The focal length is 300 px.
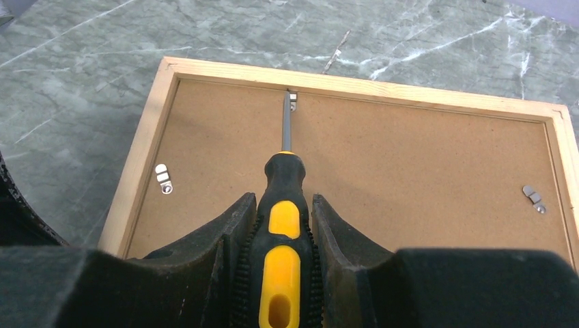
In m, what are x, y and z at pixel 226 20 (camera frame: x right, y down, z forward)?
(-0.066, -0.137, 0.284)

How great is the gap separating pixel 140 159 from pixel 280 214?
0.15 meters

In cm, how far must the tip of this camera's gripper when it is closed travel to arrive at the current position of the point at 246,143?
9.2

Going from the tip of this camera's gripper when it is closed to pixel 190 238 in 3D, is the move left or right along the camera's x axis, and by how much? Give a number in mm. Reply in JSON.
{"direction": "left", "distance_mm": 25}

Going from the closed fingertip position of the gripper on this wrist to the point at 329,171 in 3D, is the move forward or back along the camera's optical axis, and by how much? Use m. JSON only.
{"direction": "forward", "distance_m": 0.074}

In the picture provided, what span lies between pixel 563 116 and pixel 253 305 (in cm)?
28.9

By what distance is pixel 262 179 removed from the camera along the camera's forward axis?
0.22 m

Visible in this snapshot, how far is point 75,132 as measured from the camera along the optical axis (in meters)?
0.24

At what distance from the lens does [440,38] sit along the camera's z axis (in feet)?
0.94

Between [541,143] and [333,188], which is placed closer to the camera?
[333,188]

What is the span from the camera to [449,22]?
11.60 inches

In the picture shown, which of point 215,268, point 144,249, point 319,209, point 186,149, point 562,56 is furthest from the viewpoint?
point 562,56

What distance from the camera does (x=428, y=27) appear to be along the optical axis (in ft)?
0.95

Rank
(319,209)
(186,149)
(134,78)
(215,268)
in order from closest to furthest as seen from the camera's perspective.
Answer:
(215,268)
(319,209)
(186,149)
(134,78)

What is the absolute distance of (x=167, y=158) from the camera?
8.76 inches

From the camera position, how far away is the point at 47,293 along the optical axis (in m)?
0.03

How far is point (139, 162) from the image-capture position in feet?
0.69

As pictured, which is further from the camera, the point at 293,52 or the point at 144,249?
the point at 293,52

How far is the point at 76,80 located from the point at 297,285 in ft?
0.89

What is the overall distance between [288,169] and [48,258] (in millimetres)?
95

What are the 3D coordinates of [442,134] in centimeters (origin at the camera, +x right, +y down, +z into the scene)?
(11.9, -2.3, 23.8)

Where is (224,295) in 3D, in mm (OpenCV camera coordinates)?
(-21, 39, 87)

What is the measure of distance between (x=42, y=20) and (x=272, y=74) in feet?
0.75

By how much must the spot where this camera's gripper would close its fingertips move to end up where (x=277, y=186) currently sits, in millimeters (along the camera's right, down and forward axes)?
(-1, -9, -31)

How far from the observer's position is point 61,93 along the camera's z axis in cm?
24.9

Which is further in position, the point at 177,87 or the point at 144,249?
the point at 177,87

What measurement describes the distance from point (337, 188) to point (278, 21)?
176 millimetres
